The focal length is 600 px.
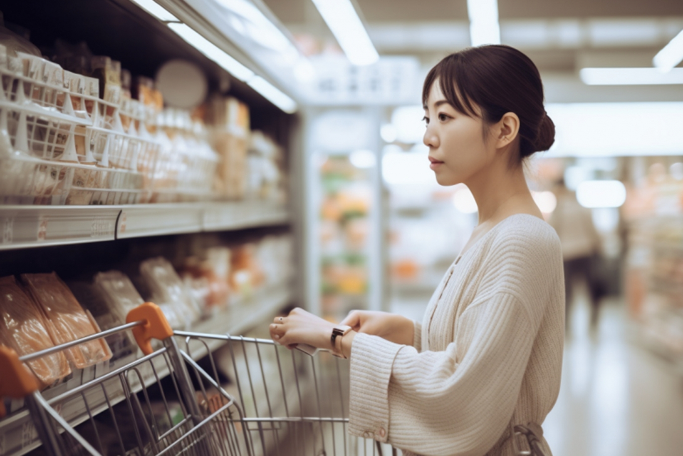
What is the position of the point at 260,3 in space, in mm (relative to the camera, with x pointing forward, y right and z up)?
(2690, -357, 989)

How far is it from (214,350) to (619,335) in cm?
641

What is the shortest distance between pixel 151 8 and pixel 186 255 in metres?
1.54

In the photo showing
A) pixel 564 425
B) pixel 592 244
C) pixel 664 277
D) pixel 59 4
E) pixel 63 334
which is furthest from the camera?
pixel 592 244

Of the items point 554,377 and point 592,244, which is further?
point 592,244

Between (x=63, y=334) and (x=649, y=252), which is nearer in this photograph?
(x=63, y=334)

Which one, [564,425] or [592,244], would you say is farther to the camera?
[592,244]

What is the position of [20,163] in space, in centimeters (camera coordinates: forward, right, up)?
(124, -65, 13)

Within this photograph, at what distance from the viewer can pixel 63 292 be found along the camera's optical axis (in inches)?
64.3

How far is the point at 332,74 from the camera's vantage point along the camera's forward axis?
4.37m

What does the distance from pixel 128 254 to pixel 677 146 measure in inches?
162

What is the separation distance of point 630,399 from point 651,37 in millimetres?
6935

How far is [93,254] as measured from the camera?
231 centimetres

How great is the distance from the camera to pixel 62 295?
1.62 m

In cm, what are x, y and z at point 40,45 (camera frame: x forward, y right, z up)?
(204, -100, 61)

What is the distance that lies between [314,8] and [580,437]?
5627 millimetres

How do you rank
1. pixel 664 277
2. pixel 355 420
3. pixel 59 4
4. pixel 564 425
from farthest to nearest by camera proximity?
pixel 664 277
pixel 564 425
pixel 59 4
pixel 355 420

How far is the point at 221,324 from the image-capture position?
2.61 metres

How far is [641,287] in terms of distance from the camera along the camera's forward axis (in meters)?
7.38

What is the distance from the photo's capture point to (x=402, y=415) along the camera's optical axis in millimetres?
1178

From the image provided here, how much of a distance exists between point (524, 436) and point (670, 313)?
5369 mm

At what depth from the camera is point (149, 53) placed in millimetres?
2526

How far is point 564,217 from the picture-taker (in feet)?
23.7
